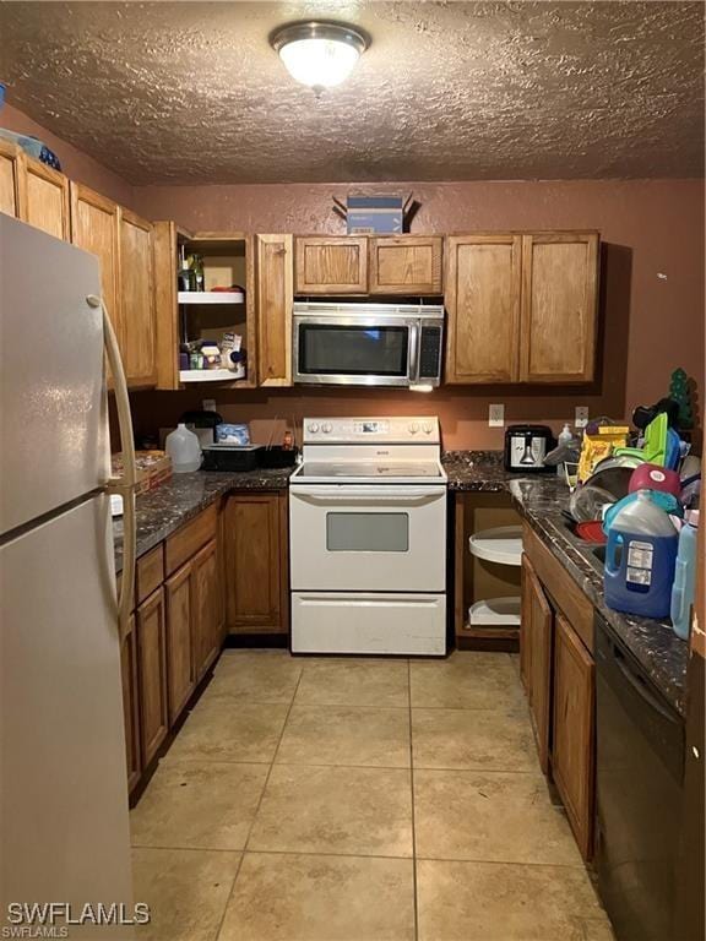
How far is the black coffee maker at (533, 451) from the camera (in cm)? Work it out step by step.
Opposite edges: (504, 446), (556, 446)
Actual size ≈ 26.4 cm
Size in pixels = 556 − 504 = 52 px
Focal length ≈ 760 px
Distance = focal length × actual size ÷ size in pixels = 760 × 26.4 ÷ 52 = 385.8 cm
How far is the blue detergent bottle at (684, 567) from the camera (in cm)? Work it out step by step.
Opposite edges: (689, 511), (679, 638)
Actual size ≈ 24.5 cm
Size in pixels = √((689 − 679)² + (638 − 511)²) = 127 px
Distance = focal length × actual size ÷ size in pixels = 760 × 24.5 ÷ 127 = 146.6 cm
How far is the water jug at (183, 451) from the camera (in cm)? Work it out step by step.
Opposite edges: (183, 423), (183, 473)
Actual size ≈ 25.4 cm
Size in pixels = 473 − 423 = 50 px
Distance = focal length × actual size ÷ size in pixels = 760 × 25.4 ÷ 50 = 386.1 cm
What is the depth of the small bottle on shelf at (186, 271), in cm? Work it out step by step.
Opposite edges: (184, 245), (184, 291)
Actual size ≈ 23.4 cm
Size in pixels = 291 − 245 = 46 px
Distance = focal length × actual size ÷ size in pixels = 760 × 23.4 ÷ 46 = 386.6 cm
